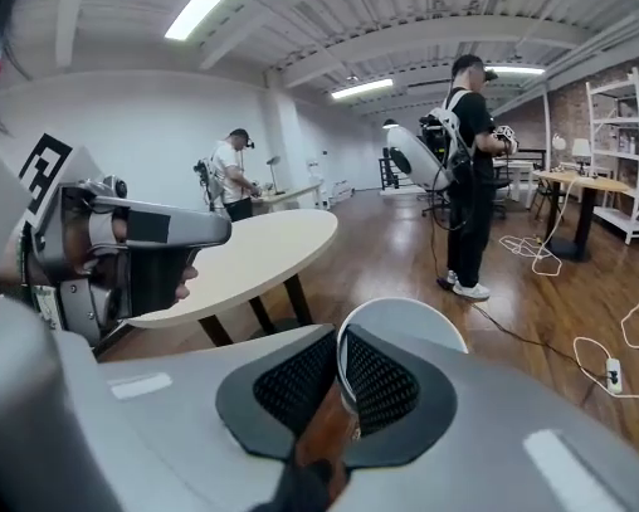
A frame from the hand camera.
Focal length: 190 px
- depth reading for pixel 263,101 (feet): 8.1
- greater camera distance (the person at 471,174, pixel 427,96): pixel 427,96
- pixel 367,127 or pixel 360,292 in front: pixel 360,292
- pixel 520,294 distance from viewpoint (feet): 2.8
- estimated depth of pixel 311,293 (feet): 5.3
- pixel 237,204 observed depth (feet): 5.6
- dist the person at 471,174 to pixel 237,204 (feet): 6.0
